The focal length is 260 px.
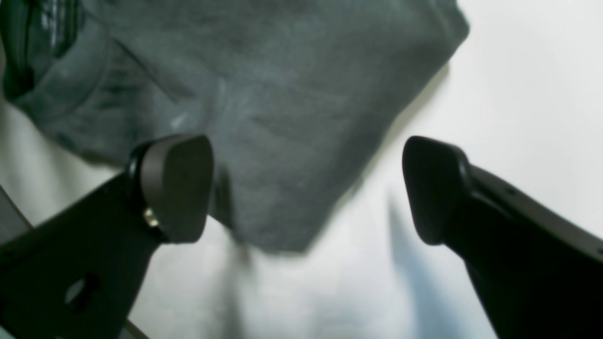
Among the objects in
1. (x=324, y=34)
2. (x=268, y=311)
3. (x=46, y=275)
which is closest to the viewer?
(x=46, y=275)

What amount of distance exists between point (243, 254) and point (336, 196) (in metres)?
0.083

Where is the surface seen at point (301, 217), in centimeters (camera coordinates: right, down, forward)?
(-0.1, 3.1, 16.7)

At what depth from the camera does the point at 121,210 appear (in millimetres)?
61

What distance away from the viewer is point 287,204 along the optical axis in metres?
0.162

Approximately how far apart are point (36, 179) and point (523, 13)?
1.180 ft

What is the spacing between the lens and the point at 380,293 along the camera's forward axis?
0.183 m

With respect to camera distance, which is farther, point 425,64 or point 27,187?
point 27,187

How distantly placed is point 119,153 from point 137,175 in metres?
0.124

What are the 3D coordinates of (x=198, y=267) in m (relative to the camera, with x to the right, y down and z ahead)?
(-0.079, 0.074, 0.195)

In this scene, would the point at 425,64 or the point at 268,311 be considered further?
the point at 268,311

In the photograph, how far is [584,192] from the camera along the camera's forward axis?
0.159 meters

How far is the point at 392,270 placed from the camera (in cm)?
17.9

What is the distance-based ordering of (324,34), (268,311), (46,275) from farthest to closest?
(268,311)
(324,34)
(46,275)

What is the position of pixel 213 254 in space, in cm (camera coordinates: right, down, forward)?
(-6.6, 6.3, 19.2)

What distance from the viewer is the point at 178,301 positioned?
201 mm

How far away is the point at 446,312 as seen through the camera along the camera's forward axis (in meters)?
0.182

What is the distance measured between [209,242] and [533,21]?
24.4 cm

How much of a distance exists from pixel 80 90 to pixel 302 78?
0.150m

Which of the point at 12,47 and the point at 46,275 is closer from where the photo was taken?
the point at 46,275

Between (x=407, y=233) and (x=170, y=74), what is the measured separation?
0.186m

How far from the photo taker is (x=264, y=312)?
196mm

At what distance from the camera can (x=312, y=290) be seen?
188 mm
